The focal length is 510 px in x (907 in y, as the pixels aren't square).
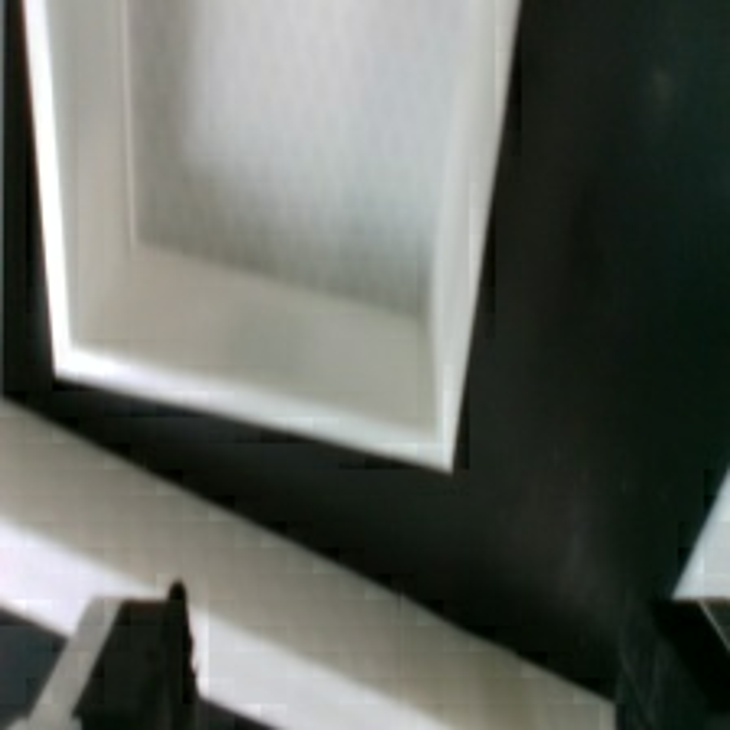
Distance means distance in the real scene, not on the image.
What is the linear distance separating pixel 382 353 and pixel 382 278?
0.019 metres

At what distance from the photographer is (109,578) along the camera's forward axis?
6.65 inches

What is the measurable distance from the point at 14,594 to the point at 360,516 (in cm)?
11.9

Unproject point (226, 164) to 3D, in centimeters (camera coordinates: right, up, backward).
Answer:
(-4.5, 3.4, -16.1)

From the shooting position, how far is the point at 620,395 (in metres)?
0.183

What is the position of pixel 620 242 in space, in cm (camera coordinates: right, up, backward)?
(8.1, 2.1, -16.8)

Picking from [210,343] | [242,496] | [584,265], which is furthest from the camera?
[242,496]

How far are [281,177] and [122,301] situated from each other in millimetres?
51

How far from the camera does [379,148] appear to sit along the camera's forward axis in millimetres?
159

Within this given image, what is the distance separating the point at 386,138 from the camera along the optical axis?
159mm

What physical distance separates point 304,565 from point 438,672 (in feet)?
0.182

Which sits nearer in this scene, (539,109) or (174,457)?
(539,109)

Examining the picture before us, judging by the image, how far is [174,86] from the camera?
15.5cm

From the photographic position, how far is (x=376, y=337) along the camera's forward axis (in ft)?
0.537

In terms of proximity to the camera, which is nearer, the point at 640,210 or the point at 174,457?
the point at 640,210

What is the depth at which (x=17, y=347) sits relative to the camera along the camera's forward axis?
0.178m

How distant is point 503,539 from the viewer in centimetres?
20.0

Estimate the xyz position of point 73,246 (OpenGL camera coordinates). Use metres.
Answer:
(-0.078, 0.017, -0.137)

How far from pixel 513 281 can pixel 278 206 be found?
0.257 ft

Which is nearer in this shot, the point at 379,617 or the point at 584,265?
the point at 584,265

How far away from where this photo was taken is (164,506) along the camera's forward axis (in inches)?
7.34

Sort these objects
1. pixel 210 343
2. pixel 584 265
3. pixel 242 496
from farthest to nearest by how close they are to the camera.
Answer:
pixel 242 496 > pixel 584 265 > pixel 210 343

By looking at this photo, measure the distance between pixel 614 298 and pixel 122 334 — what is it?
15.4 cm
